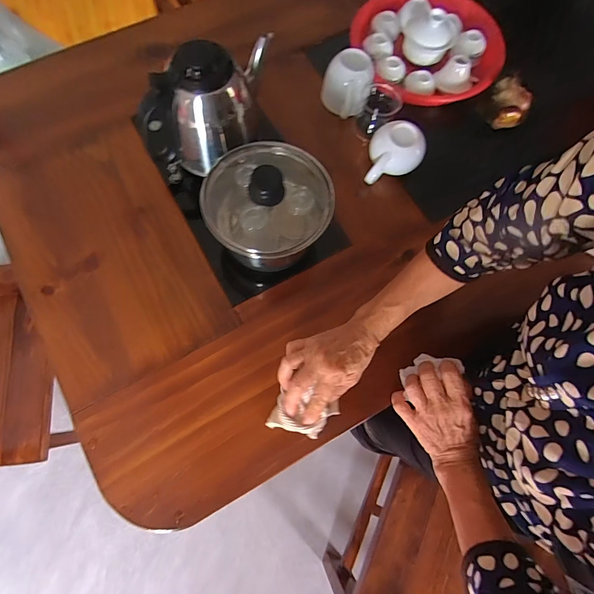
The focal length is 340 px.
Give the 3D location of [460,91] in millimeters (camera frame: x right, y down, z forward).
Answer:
(274, -343, 621)

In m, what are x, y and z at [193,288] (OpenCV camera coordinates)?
(-0.147, -0.010, 0.477)

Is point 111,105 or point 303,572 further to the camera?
point 303,572

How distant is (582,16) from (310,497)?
1.32 m

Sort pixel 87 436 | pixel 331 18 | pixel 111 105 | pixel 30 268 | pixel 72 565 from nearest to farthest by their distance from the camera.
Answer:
pixel 87 436 → pixel 30 268 → pixel 111 105 → pixel 331 18 → pixel 72 565

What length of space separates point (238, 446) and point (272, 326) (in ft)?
0.53

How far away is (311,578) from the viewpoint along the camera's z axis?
97.5cm

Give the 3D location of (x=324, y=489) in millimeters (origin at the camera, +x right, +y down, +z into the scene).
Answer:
(86, 617, 1062)

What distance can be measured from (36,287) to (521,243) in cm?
59.6

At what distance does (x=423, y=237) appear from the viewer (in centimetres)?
53.7

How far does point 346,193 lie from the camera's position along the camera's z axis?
1.820ft

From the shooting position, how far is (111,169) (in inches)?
20.93

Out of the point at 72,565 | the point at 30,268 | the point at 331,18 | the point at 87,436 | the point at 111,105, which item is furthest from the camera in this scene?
the point at 72,565

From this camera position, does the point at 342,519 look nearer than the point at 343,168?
No

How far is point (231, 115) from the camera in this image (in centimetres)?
48.4

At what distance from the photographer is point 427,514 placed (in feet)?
2.31

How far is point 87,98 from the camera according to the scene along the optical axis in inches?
21.84

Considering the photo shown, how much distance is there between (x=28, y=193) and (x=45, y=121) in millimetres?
129

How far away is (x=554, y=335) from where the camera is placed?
11.11 inches

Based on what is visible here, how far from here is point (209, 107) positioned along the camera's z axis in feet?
1.46

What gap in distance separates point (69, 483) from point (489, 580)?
3.874ft

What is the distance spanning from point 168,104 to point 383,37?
414 mm

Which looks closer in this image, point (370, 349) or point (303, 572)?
point (370, 349)
